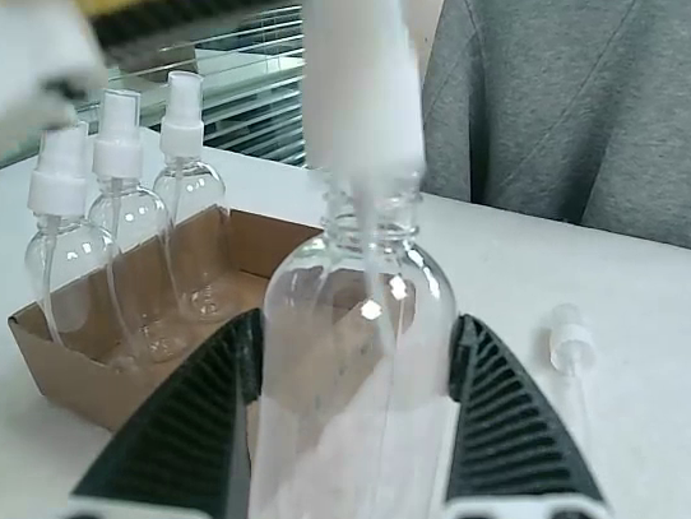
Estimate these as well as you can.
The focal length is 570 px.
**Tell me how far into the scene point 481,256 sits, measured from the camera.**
Point 481,256 sits about 44.4 centimeters away.

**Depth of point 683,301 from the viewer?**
It's 36.6 centimeters away.

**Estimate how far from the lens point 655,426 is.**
The camera is 27.3 centimeters from point 655,426.

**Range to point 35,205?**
25.2 centimeters from the camera.

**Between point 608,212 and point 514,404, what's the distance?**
approx 38.1 centimeters

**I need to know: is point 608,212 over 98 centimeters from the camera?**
no

